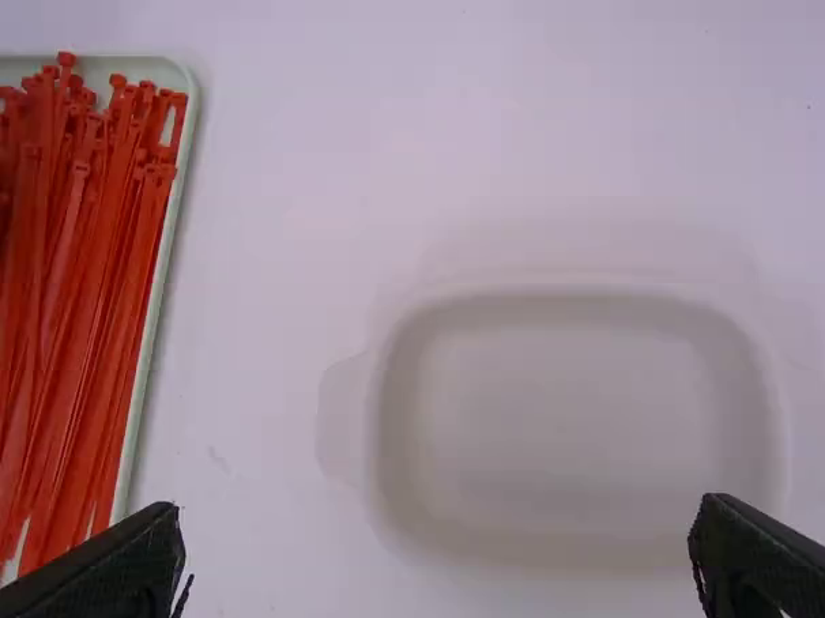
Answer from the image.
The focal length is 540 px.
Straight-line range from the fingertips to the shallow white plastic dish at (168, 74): 37.4cm.
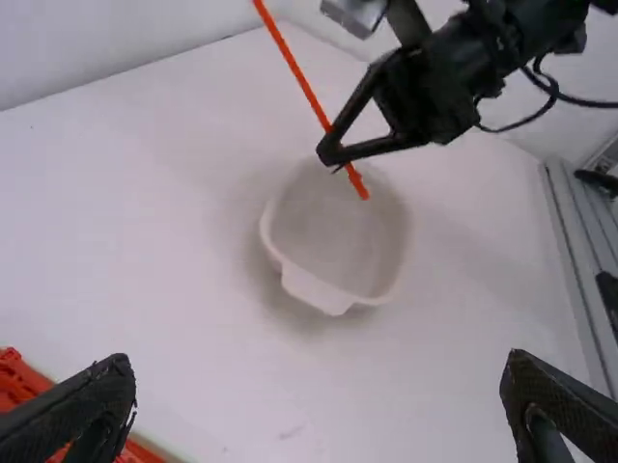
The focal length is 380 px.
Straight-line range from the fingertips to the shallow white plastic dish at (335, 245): 30.9cm.
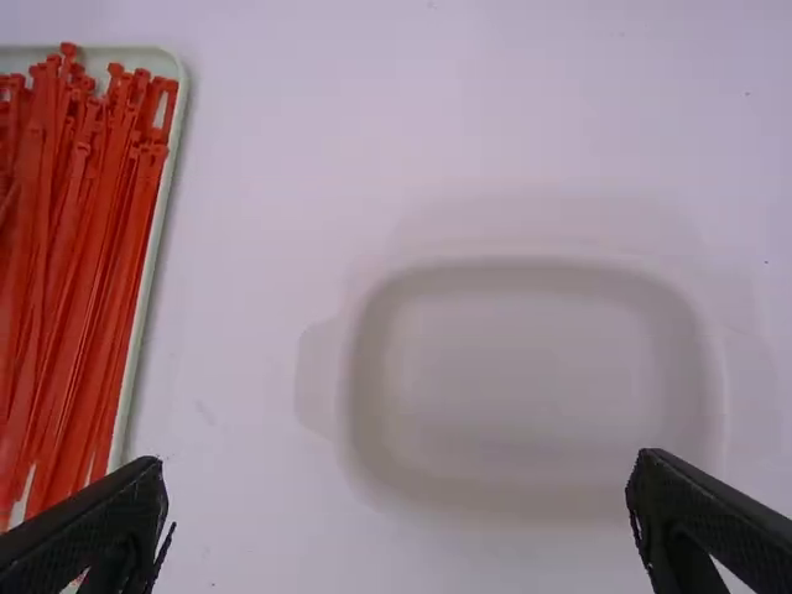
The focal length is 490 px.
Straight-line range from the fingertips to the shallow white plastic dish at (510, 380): 20.1cm.
